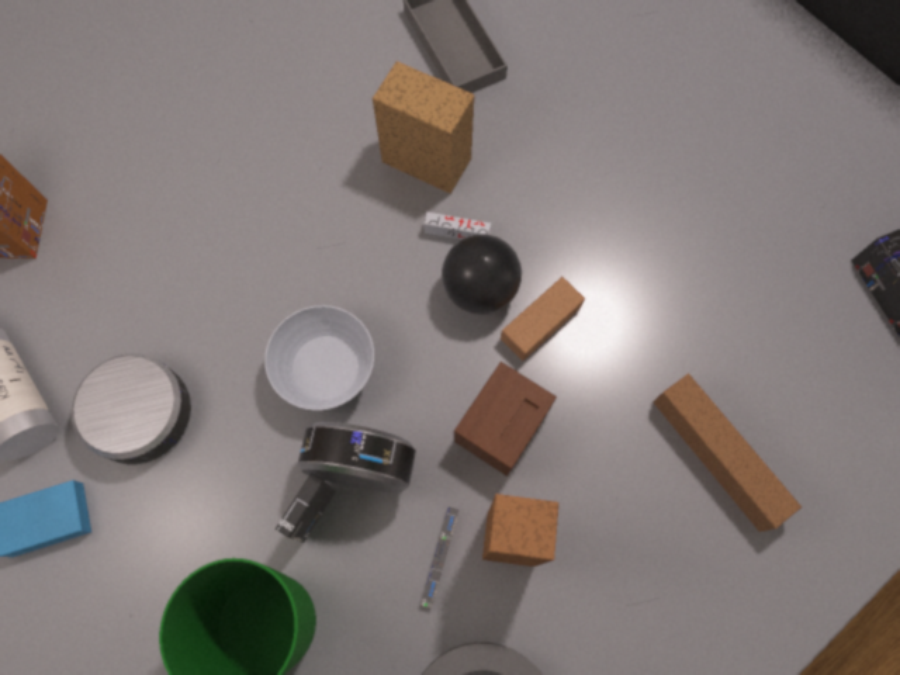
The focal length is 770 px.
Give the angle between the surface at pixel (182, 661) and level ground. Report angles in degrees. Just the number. 87
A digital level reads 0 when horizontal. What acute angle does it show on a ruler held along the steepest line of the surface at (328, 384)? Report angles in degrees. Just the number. 0
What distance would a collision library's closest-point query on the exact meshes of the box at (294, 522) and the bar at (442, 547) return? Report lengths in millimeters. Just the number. 89
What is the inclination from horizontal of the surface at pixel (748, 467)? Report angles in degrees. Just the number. 0
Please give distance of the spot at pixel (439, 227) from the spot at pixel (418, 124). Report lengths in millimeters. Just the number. 92
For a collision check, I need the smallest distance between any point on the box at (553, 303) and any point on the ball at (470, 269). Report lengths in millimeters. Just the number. 12
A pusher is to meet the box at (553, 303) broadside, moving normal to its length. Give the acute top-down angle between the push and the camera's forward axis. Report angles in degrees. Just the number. 43
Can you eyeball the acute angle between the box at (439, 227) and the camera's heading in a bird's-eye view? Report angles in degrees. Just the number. 79
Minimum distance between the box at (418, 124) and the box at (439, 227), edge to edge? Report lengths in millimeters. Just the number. 30
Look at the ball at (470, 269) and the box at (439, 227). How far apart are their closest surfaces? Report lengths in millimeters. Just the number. 13
